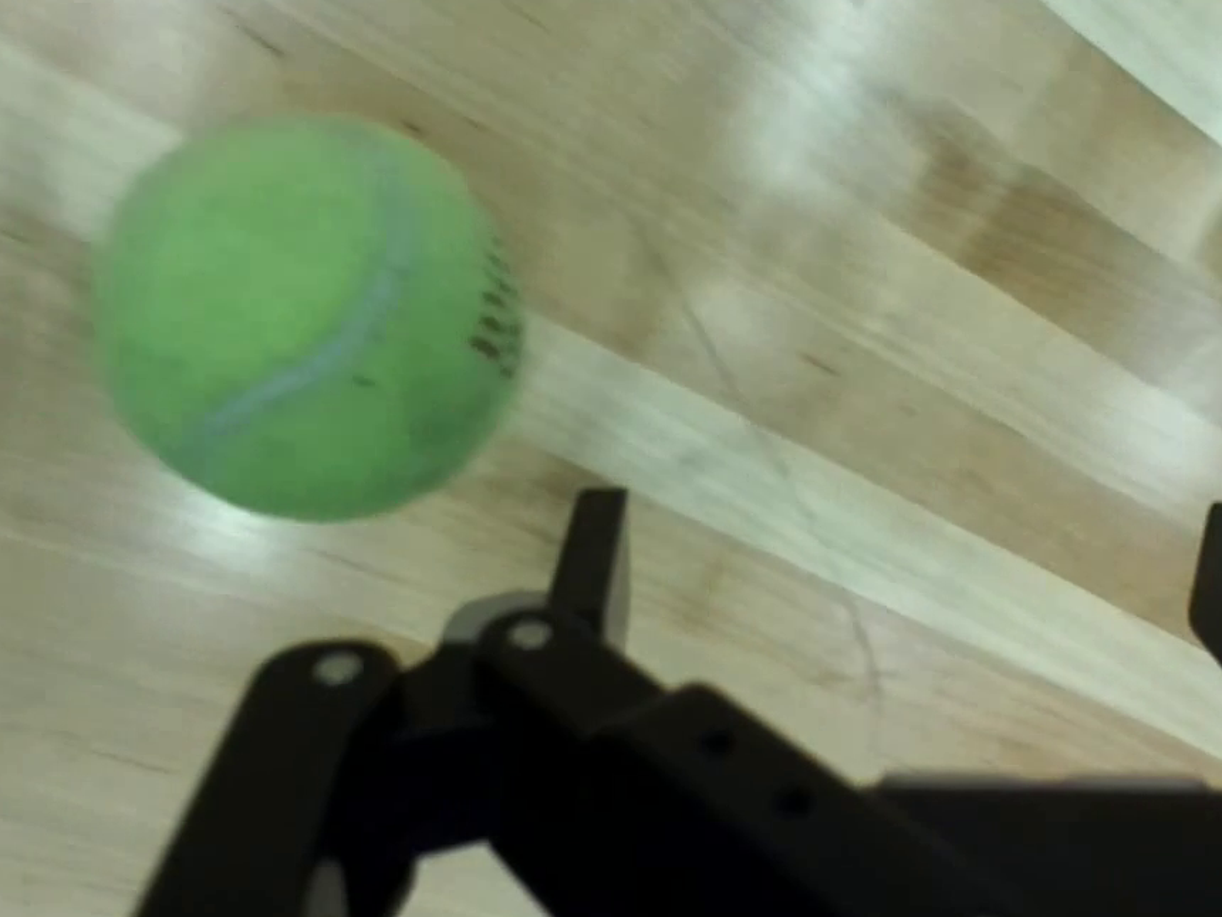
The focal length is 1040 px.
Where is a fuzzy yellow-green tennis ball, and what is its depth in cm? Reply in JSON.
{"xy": [307, 297], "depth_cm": 14.3}
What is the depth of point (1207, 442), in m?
0.26
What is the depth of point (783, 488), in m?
0.24
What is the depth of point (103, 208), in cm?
18.7
